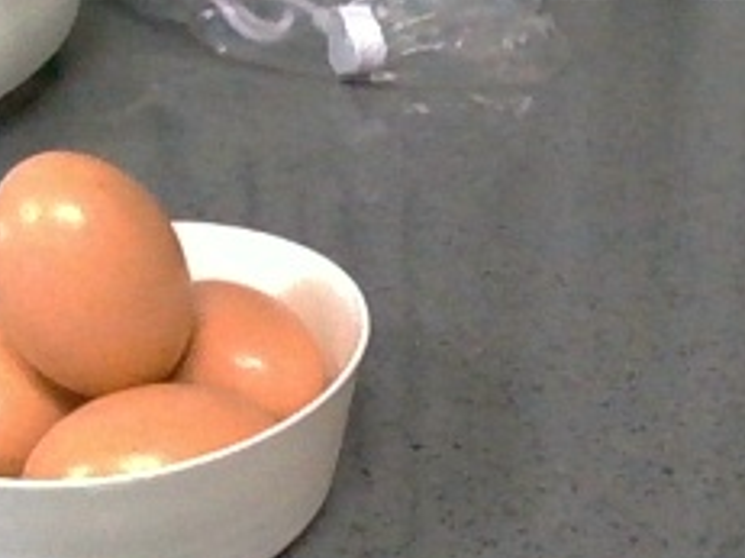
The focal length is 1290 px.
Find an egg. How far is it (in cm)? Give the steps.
Pixel: (85, 266)
Edge pixels: (55, 153), (116, 387)
Size in the image = sqrt((116 - 55)^2 + (387 - 153)^2) = 242 px
Physical size: about 5.2 cm
Depth = focal length * physical size / size in the image = 1290 * 5.2 / 242 = 27.7 cm
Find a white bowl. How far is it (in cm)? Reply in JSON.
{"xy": [156, 540], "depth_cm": 25.8}
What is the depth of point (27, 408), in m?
0.285
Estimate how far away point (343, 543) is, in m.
0.302
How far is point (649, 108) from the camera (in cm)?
57.1
